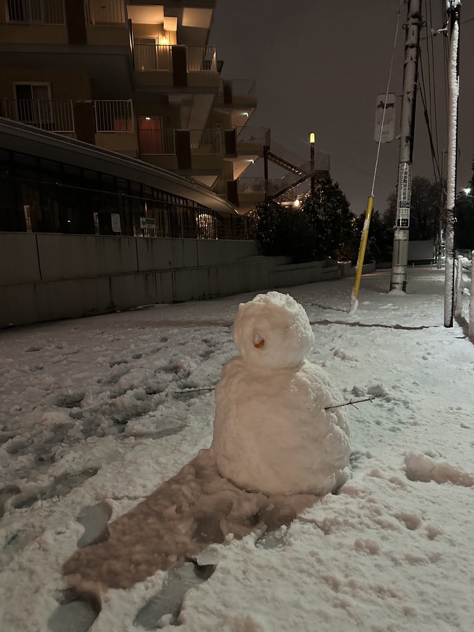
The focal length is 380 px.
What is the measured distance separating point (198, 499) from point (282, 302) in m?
1.31

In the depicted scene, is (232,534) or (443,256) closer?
(232,534)

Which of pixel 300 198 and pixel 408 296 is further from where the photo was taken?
pixel 300 198

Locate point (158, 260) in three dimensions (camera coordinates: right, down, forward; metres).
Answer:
(-2.39, -1.67, 11.61)

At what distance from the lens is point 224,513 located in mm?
2211

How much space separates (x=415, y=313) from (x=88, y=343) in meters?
6.75

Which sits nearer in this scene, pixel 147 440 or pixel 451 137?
pixel 147 440

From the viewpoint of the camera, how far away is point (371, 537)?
1.95m

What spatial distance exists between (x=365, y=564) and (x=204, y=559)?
30.6 inches

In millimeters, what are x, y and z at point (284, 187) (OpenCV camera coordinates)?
(4146, -11202, 33281)

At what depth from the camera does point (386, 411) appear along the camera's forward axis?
352cm

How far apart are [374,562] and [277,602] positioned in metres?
0.51

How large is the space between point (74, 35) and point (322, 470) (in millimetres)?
17294

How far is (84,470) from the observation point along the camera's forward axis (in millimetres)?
2812

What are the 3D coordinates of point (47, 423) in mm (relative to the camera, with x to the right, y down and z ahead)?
(-1774, 1001, 3574)

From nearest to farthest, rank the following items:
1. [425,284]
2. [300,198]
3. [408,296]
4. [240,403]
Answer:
1. [240,403]
2. [408,296]
3. [425,284]
4. [300,198]

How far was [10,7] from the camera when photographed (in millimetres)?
13922

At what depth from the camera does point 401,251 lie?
11273 mm

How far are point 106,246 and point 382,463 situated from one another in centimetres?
906

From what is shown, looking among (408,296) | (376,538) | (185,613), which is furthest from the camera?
(408,296)

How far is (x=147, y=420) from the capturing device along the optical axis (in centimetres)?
360

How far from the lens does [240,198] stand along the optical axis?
29.9m

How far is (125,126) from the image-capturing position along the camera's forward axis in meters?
15.9
